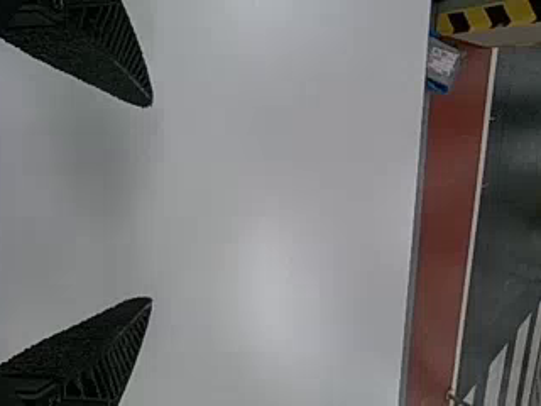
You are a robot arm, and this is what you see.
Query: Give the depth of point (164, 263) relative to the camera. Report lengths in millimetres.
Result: roughly 262 mm
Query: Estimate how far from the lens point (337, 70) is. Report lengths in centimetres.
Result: roughly 33.0 cm
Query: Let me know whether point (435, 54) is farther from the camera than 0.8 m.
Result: yep
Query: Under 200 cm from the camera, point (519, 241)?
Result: nope
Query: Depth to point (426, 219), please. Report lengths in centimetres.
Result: roughly 222.7 cm
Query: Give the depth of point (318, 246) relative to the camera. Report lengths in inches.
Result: roughly 14.1 in
